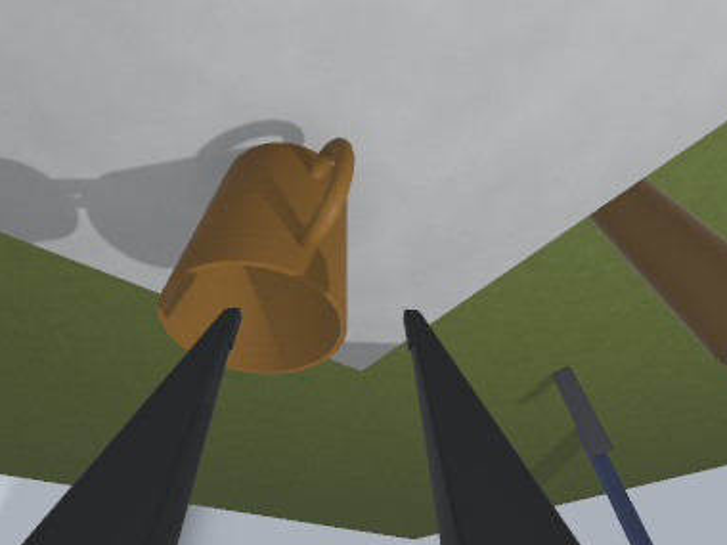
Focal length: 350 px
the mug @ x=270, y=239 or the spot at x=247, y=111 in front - the mug @ x=270, y=239
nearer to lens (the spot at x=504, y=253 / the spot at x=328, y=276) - the spot at x=328, y=276
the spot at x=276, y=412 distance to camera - 229.5 cm
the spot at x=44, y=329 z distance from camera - 161.2 cm
